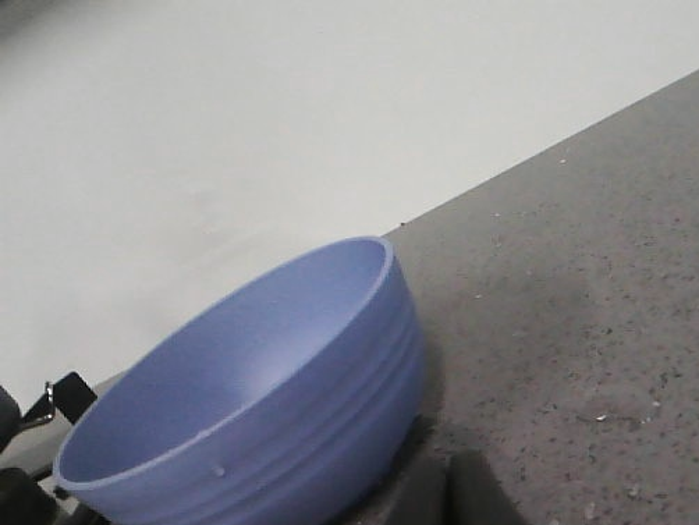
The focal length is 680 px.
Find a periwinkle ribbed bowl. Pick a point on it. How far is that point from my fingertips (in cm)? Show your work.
Where the fingertips would meet: at (454, 504), depth ≈ 11.7 cm
Periwinkle ribbed bowl: at (244, 410), depth ≈ 19.7 cm
Ahead = object depth - fingertip depth = 19.7 - 11.7 = 8.0 cm
Right of the fingertips ≈ -6.0 cm
Down from the fingertips ≈ -0.6 cm
Total distance = √(ahead² + right² + down²) = √(8.0² + (-6.0)² + (-0.6)²) = 10.0 cm
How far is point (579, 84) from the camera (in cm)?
53.8
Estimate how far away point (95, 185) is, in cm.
56.1
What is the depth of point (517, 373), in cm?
28.3
